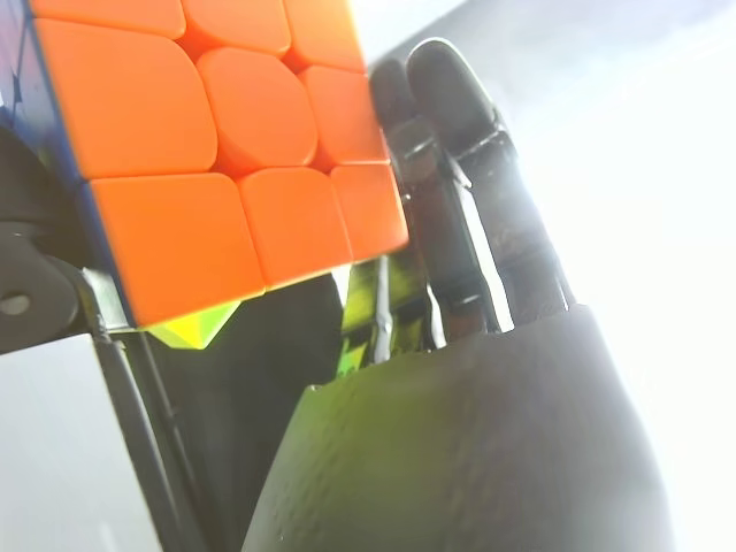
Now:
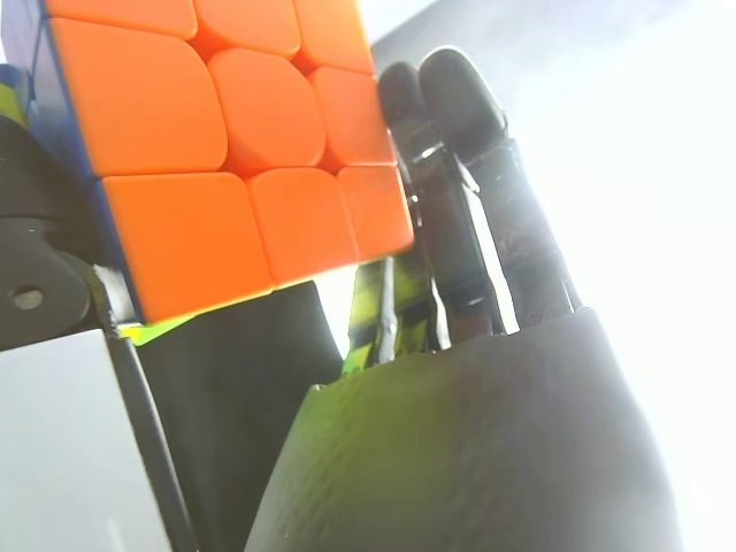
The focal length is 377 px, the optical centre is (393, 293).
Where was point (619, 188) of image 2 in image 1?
[647, 189]
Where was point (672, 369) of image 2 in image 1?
[698, 375]
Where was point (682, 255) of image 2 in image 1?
[711, 259]
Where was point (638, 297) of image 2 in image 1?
[665, 300]
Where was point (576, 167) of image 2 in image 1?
[603, 167]
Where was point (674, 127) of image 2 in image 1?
[706, 127]
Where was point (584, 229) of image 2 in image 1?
[610, 230]
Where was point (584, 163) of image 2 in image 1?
[611, 164]
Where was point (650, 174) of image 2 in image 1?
[679, 175]
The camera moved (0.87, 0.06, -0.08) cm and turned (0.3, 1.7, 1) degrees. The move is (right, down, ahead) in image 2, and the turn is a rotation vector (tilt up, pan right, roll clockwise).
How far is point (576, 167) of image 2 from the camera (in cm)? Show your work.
Same point in image 1: (603, 167)
Lens distortion: small
Corrected for the turn = (603, 167) rotated by (-0.3, -1.7, -1) degrees = (586, 168)
Disparity in x = 586 − 576 = 10 px
Pixels from centre = 586 − 393 = 193 px
Depth = (focal length × move right − pixels from centre × move ahead) / disparity = (377 × 0.87 − 193 × (-0.08)) / 10 = (327.99 − (-15.44)) / 10 = 343.43 / 10 = 34.3 cm
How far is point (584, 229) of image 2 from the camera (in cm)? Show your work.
Same point in image 1: (610, 230)
Lens distortion: small
Corrected for the turn = (610, 230) rotated by (-0.3, -1.7, -1) degrees = (594, 229)
Disparity in x = 594 − 584 = 10 px
Pixels from centre = 594 − 393 = 201 px
Depth = (focal length × move right − pixels from centre × move ahead) / disparity = (377 × 0.87 − 201 × (-0.08)) / 10 = (327.99 − (-16.08)) / 10 = 344.07 / 10 = 34.4 cm
